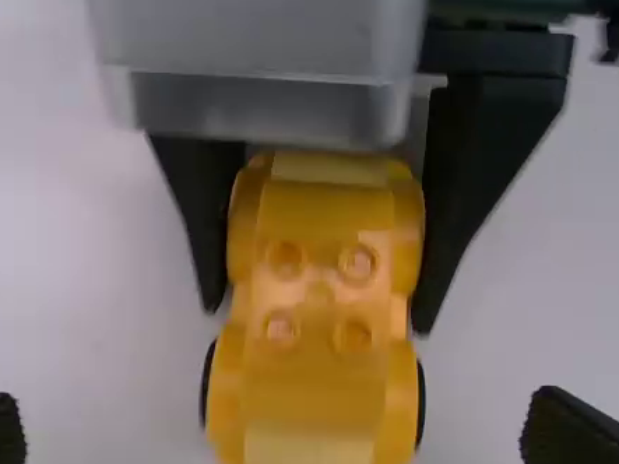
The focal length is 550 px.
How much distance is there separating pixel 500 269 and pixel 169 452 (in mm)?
122

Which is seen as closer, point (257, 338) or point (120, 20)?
point (120, 20)

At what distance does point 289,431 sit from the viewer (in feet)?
0.440

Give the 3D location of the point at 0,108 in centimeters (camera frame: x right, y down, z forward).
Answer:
(-11.7, -4.7, 19.7)

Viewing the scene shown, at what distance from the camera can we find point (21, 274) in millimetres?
183

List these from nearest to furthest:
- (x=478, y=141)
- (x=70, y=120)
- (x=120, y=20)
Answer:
(x=120, y=20), (x=478, y=141), (x=70, y=120)

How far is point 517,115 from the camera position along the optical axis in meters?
0.120

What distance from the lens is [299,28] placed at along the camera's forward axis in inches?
3.17

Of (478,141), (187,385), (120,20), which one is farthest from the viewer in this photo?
(187,385)

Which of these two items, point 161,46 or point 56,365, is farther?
point 56,365

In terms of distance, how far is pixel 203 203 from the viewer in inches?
5.81

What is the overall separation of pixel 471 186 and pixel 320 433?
0.230 ft

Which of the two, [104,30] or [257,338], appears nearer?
[104,30]

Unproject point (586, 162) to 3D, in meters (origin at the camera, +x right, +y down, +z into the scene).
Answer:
(0.095, -0.024, 0.192)

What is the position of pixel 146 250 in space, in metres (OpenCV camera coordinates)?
(-0.056, 0.007, 0.185)

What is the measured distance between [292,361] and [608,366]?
10.8cm

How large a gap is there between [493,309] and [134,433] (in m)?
0.122

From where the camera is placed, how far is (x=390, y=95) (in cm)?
8.7

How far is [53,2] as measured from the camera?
207mm

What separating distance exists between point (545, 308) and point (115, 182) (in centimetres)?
15.2

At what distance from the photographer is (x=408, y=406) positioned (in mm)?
136

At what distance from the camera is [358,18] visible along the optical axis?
7.9 cm

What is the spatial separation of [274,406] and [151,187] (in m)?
0.094
